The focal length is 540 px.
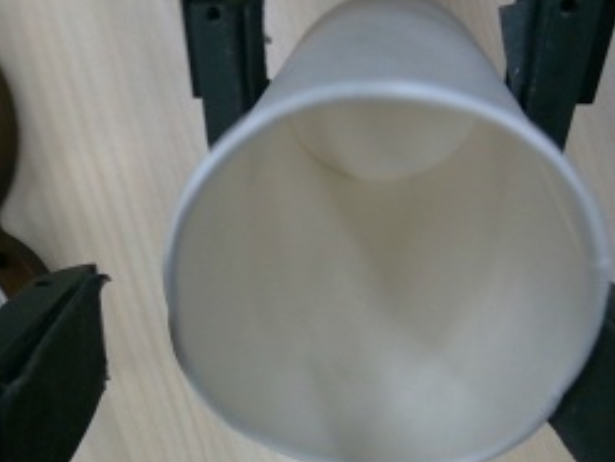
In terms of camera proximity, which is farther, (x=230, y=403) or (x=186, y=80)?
(x=186, y=80)

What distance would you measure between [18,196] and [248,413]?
212 millimetres

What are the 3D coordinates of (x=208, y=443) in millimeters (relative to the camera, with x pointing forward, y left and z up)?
(226, 43, -92)

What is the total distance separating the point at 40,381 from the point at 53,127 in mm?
196

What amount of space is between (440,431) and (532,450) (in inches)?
5.37

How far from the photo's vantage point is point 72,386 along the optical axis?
0.08m

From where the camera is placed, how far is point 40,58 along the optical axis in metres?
0.23

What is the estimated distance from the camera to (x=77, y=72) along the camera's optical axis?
0.747 feet

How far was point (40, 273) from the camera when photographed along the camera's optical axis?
0.766 feet

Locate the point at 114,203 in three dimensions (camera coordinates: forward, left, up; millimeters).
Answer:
(228, 84, 12)

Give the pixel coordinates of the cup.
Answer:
[389,280]

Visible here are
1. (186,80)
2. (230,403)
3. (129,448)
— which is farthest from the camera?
(129,448)

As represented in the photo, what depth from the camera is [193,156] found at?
0.22 m

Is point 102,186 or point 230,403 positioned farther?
point 102,186

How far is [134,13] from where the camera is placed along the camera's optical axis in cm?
21.9

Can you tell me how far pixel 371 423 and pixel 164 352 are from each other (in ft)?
0.54

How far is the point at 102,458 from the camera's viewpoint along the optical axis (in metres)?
0.24

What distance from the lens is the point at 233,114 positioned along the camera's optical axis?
3.73 inches
